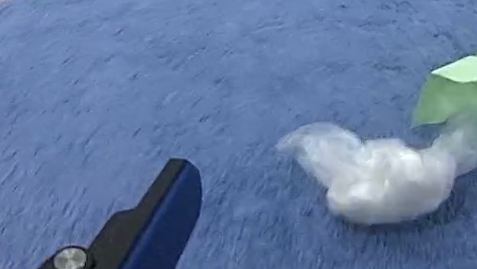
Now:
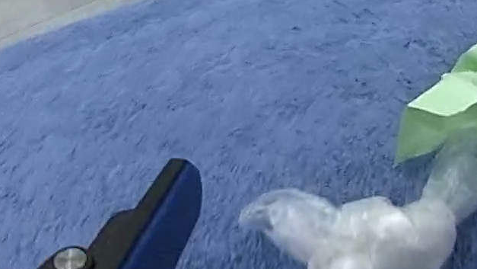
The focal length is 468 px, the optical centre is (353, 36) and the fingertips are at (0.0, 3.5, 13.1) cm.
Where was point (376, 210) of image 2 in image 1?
[394, 148]
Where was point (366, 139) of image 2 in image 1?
[390, 103]
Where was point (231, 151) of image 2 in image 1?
[276, 94]
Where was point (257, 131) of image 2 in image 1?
[300, 82]
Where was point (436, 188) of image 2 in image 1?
[444, 142]
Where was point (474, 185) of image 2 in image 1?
[475, 147]
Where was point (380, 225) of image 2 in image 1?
[396, 160]
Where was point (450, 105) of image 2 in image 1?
[465, 75]
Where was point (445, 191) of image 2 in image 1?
[451, 146]
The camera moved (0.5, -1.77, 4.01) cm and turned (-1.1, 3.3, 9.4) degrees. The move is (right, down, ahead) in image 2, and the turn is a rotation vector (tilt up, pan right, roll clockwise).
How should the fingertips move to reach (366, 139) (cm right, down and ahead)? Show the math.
In image 1: (390, 103)
Lens distortion: small
With the camera's turn undone = (390, 103) rotated by (1.1, -3.3, -9.4) degrees = (373, 89)
Shift in y = 89 - 139 = -50 px
Pixels from centre = 89 - 36 = 53 px
Depth = (focal length * move down - pixels from centre * move ahead) / shift = (468 * (-1.77) - 53 * 4.01) / (-50) = (-828.36 - 212.53) / (-50) = -1040.89 / (-50) = 20.8 cm
Right of the camera = (x - centre x) * depth / focal length = (366 - 353) * 20.8 / 468 = 0.6 cm
Down from the camera = (y - centre y) * depth / focal length = (139 - 36) * 20.8 / 468 = 4.6 cm
Offset = (right, down, depth) - fingertips = (0.6, 4.6, 20.8) - (0.0, 3.5, 13.1) = (0.6, 1.1, 7.7) cm
Between the fingers? no
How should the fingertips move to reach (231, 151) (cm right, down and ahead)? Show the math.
In image 1: (276, 94)
Lens distortion: too large to triangulate
Estimated depth ≈ 19.6 cm
Right of the camera ≈ -5.3 cm
Down from the camera ≈ 5.0 cm
Offset = (right, down, depth) - fingertips = (-5.3, 5.0, 19.6) - (0.0, 3.5, 13.1) = (-5.3, 1.5, 6.5) cm
Between the fingers? no
